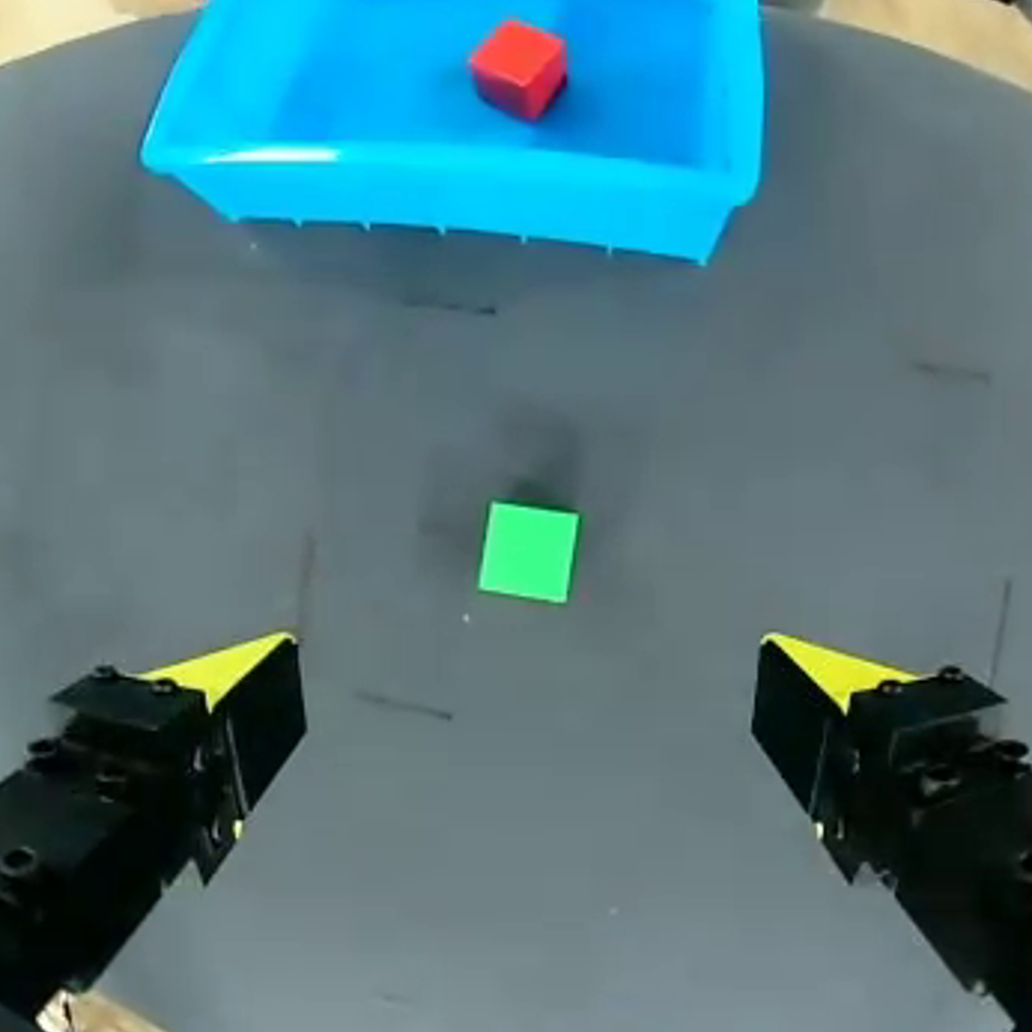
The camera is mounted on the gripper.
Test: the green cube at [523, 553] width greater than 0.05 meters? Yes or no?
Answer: no
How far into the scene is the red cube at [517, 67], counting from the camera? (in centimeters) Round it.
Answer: 22 centimeters
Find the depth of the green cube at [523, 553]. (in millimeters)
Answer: 202 millimeters
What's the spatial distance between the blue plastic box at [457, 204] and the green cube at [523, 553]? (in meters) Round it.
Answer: 0.13 meters
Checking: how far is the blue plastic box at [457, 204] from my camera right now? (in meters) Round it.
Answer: 0.22 meters
